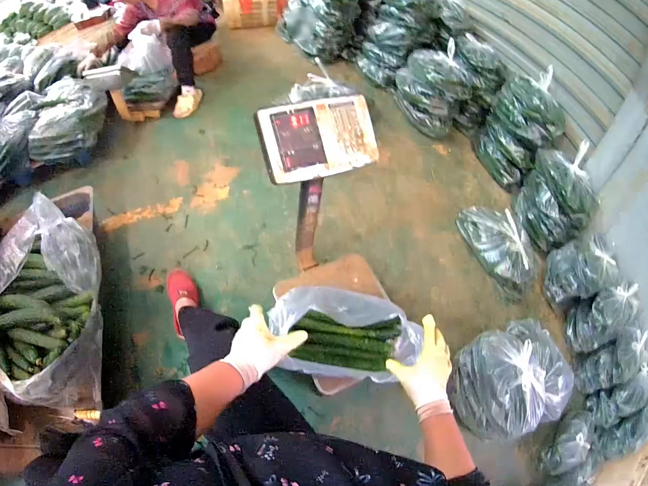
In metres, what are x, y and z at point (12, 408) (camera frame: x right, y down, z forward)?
(-0.681, 0.385, 0.378)

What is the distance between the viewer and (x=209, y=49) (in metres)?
1.544

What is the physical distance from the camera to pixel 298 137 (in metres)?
0.589

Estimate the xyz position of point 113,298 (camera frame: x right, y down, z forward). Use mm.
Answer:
(-681, 183, 864)

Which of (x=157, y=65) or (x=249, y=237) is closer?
(x=249, y=237)

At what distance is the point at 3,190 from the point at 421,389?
1706mm

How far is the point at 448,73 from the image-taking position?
1.245 m

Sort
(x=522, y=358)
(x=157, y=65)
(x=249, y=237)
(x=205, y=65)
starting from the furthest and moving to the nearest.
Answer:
1. (x=205, y=65)
2. (x=157, y=65)
3. (x=249, y=237)
4. (x=522, y=358)

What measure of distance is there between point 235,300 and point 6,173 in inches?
48.17

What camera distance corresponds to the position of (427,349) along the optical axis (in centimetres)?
51.9

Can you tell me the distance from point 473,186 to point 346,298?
101.0cm

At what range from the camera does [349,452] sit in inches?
9.69

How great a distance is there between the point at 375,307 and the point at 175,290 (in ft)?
1.900

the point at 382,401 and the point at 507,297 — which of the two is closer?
the point at 382,401

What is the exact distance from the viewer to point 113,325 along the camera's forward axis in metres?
0.823

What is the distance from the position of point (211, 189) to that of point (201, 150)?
251mm

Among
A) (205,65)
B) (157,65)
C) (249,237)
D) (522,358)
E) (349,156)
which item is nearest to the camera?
(349,156)

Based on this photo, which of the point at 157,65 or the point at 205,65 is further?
the point at 205,65

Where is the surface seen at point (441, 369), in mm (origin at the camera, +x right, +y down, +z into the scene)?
(214, 212, 497)

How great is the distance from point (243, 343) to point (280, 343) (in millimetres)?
59

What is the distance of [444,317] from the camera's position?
1.000 m

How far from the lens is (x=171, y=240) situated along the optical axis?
1001 mm

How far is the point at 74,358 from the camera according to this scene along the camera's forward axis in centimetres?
51.5
